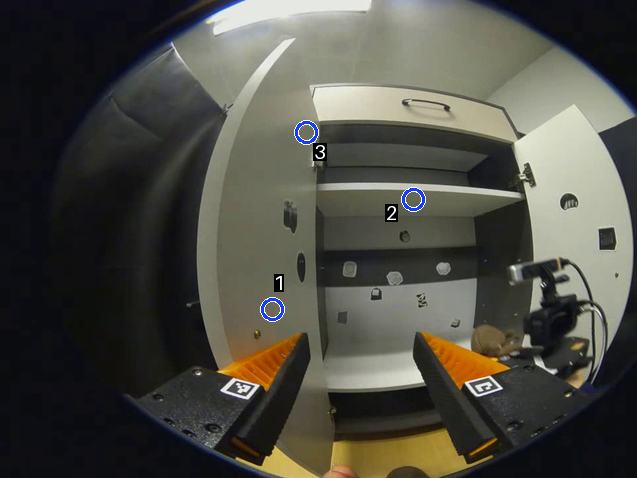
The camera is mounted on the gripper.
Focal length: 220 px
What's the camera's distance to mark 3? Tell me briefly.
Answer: I'd estimate 27.6 centimetres.
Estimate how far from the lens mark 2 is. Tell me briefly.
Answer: Close to 41.1 centimetres.
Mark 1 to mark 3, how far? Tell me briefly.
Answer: My estimate is 26.7 centimetres.
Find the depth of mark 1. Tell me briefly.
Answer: Looks like 15.4 centimetres.
